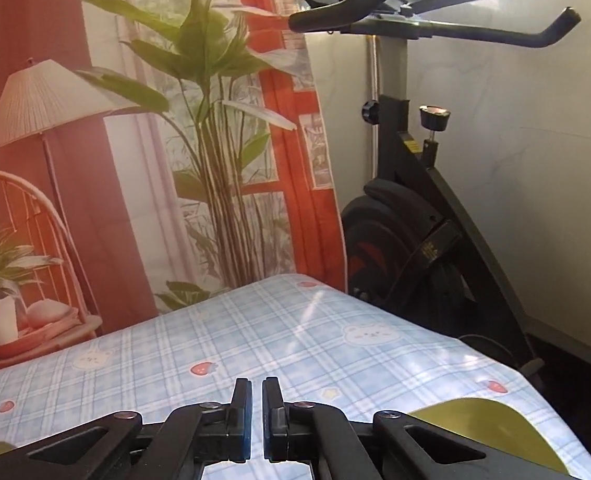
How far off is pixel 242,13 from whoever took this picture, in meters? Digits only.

0.625

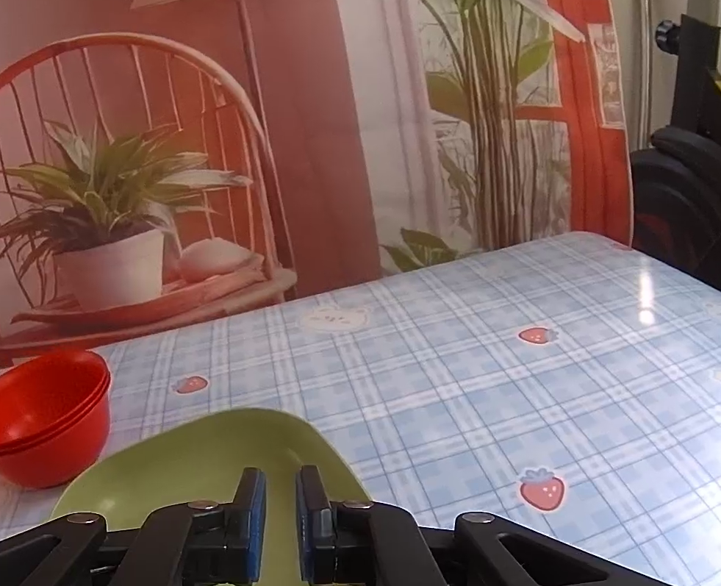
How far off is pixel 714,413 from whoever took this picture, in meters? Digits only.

0.294

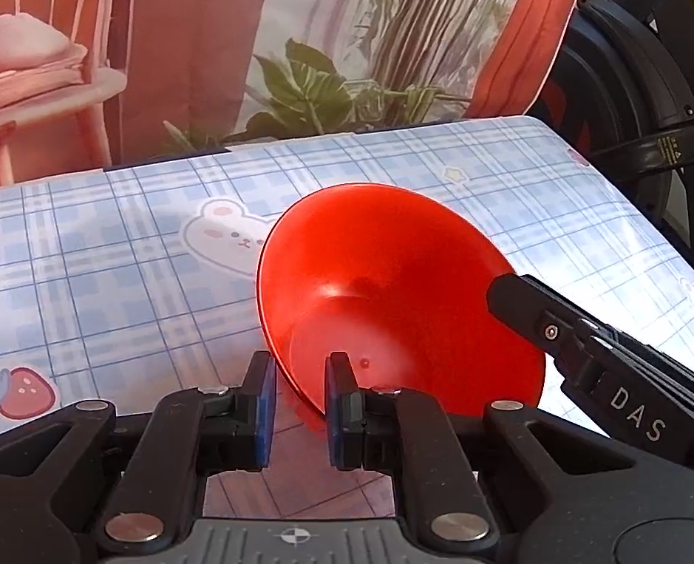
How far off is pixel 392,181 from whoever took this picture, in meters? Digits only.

0.352

